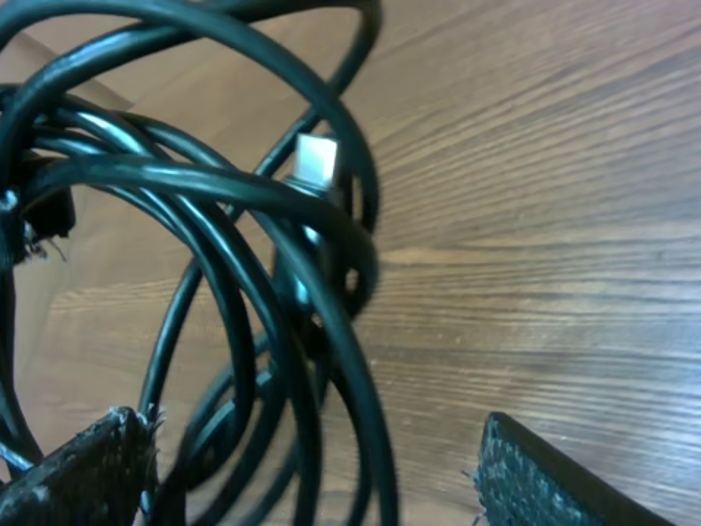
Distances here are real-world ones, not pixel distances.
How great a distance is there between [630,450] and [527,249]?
12.0cm

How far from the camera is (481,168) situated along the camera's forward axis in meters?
0.340

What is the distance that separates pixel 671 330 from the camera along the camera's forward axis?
0.239m

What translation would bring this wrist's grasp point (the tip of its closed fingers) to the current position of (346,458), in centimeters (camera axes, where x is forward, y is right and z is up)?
(23.1, 0.3, -9.9)

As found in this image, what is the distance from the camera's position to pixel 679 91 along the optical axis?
27.5 cm

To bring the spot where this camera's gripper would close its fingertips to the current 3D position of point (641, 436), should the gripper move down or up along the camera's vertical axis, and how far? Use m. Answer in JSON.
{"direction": "down", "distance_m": 0.047}

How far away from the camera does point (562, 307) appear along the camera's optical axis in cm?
27.4

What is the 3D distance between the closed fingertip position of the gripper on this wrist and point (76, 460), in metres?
0.044

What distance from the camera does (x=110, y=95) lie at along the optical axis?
87.2 cm

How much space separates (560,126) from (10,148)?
309mm

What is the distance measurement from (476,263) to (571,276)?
59 millimetres

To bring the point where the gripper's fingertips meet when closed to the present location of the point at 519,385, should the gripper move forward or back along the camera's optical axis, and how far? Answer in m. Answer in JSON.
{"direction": "forward", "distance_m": 0.179}

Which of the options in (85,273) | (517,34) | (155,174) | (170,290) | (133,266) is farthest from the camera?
(85,273)

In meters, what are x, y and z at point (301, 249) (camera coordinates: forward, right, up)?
(0.099, -0.010, 0.003)

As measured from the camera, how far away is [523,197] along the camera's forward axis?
0.312 meters

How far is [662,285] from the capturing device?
24.8 centimetres

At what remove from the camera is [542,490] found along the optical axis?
0.228 feet

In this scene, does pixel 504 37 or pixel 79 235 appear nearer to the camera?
pixel 504 37

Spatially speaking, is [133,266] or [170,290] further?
[133,266]

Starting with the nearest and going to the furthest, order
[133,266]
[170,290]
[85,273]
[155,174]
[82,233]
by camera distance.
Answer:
[155,174] < [170,290] < [133,266] < [85,273] < [82,233]

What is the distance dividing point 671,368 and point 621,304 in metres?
0.038

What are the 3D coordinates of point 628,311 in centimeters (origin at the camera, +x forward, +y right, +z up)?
(25.3, 14.3, -2.5)

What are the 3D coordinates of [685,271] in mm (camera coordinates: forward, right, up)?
(244, 166, -4)

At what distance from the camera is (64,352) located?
2.287 feet

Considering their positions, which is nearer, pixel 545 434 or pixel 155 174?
pixel 155 174

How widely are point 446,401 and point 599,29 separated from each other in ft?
0.860

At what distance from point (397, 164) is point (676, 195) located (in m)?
0.194
